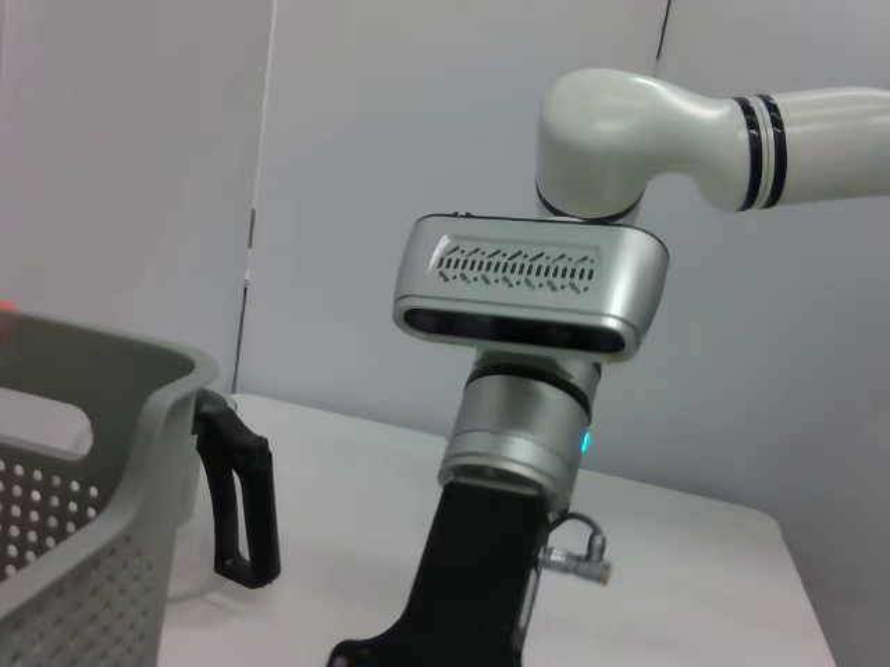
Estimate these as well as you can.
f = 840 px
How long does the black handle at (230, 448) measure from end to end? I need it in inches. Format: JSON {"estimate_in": 4.4}
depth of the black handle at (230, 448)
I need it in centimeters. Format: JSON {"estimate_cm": 50.4}
